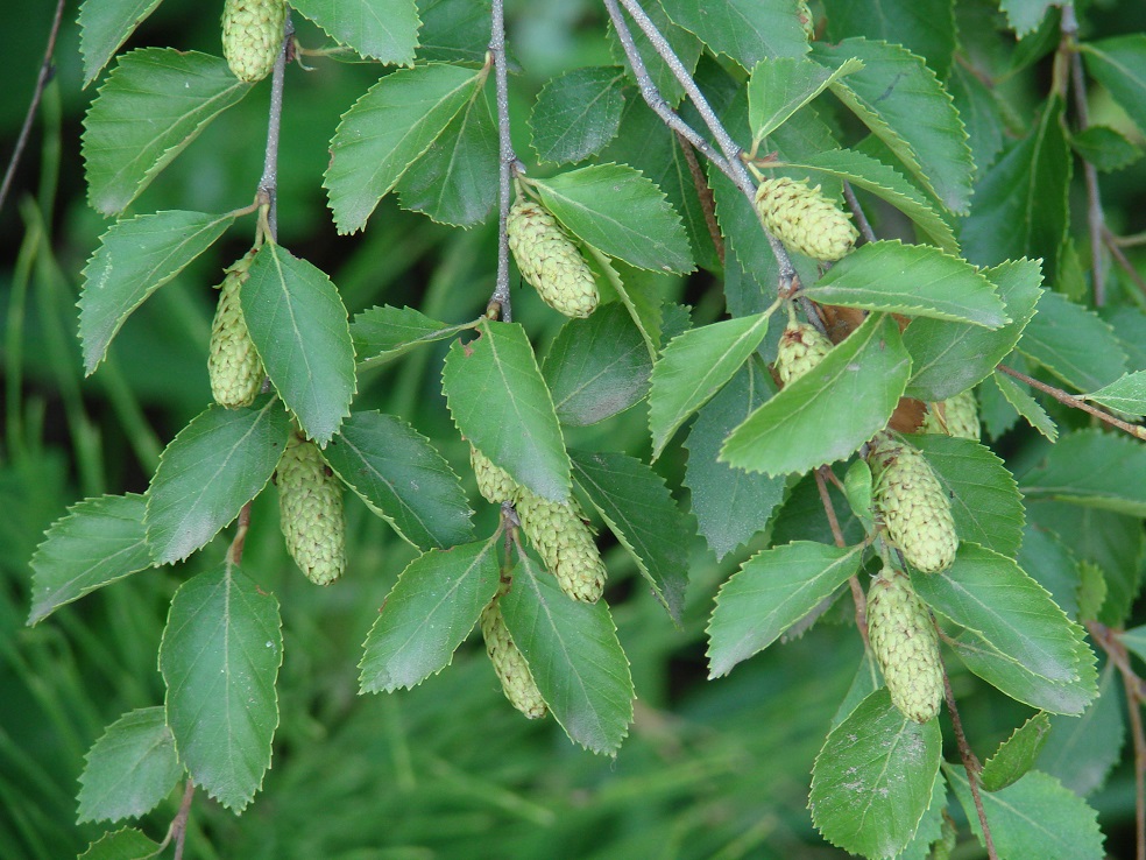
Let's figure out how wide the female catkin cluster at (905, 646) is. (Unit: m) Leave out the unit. 0.010
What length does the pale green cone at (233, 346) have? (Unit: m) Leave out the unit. 0.023
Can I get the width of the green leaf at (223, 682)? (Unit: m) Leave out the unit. 0.018
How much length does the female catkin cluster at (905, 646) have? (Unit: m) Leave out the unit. 0.024
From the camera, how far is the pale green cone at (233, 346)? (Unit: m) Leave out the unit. 0.273
